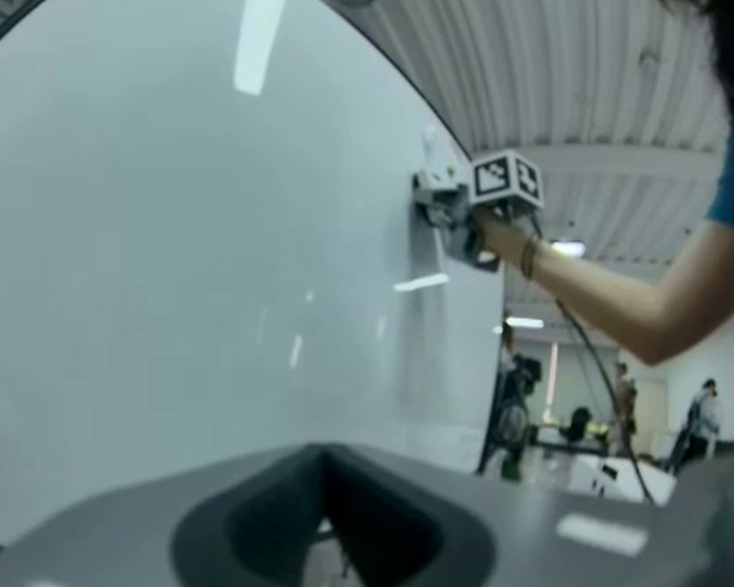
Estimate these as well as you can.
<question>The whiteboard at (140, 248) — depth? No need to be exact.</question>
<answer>176 millimetres</answer>
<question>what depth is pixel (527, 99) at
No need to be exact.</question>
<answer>1531 millimetres</answer>
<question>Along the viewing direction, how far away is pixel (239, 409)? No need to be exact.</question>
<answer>230 millimetres</answer>
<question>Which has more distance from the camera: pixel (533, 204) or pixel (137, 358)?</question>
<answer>pixel (533, 204)</answer>
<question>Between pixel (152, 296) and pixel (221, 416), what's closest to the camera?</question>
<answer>pixel (152, 296)</answer>
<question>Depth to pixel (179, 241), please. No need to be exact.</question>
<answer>201 millimetres</answer>
